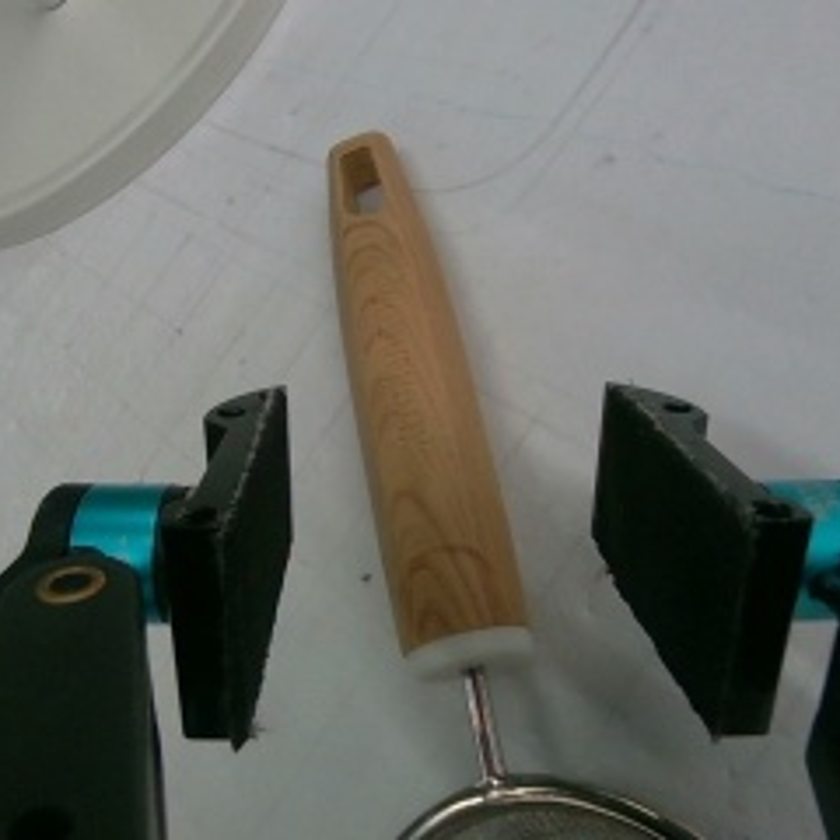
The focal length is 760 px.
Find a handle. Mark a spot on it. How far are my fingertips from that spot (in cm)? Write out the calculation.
Where the fingertips would meet: pixel (427, 477), depth ≈ 11.2 cm
Handle: pixel (425, 453), depth ≈ 13.4 cm
Ahead = object depth - fingertip depth = 13.4 - 11.2 = 2.2 cm
Right of the fingertips ≈ 0.1 cm
Down from the fingertips ≈ -0.3 cm
Total distance = √(ahead² + right² + down²) = √(2.2² + 0.1² + (-0.3)²) = 2.2 cm
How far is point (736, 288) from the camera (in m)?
0.129
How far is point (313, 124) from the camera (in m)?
0.197
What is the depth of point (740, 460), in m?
0.120
